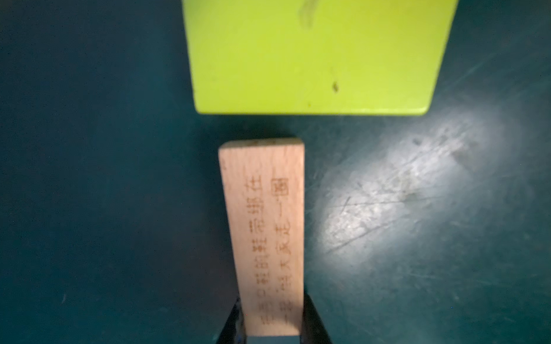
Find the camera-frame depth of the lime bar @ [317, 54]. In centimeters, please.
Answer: 4.5
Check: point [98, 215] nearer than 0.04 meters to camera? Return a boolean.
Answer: False
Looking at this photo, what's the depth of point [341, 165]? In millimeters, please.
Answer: 68
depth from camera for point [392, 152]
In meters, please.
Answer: 0.067
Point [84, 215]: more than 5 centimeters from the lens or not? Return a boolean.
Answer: True
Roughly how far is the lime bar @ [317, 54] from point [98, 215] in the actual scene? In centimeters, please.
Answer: 9.5
